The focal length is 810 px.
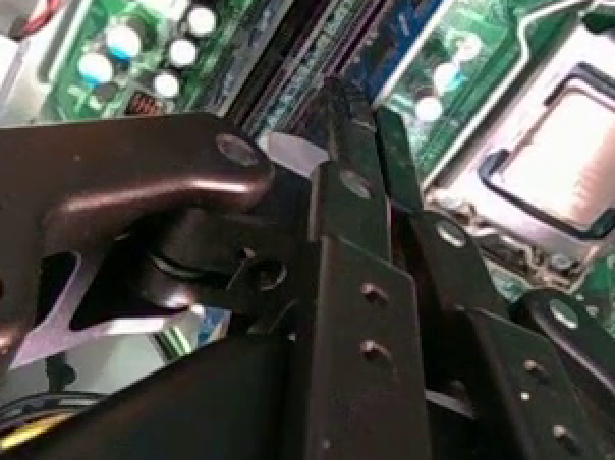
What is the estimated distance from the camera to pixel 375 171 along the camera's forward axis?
135 mm

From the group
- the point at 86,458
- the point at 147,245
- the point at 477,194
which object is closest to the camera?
the point at 86,458

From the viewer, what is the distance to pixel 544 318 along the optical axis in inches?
4.92

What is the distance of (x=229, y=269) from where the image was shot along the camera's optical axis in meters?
0.116

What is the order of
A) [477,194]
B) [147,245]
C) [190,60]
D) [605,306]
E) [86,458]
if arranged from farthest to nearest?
[605,306]
[477,194]
[190,60]
[147,245]
[86,458]

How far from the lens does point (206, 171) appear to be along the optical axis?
111 millimetres

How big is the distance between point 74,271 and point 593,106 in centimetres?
13.2

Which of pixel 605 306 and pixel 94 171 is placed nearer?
pixel 94 171

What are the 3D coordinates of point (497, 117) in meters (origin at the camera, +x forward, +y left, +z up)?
(0.191, -0.045, 0.027)

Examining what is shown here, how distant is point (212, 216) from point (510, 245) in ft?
0.393

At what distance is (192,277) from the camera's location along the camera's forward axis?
0.115 metres

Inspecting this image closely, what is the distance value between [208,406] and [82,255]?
30 mm

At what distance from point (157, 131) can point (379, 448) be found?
57 millimetres

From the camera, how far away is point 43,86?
202mm

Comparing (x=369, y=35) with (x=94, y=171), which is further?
(x=369, y=35)

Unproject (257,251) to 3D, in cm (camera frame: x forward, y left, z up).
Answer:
(11.5, 0.7, -0.3)

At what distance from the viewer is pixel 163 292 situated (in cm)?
11.4

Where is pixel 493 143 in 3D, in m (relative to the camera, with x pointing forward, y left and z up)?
(0.194, -0.045, 0.021)

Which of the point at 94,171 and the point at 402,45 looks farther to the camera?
the point at 402,45

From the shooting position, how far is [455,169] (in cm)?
20.0

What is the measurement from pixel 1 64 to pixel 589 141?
144 millimetres

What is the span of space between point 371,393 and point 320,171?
0.163ft

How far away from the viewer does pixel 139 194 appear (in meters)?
0.101
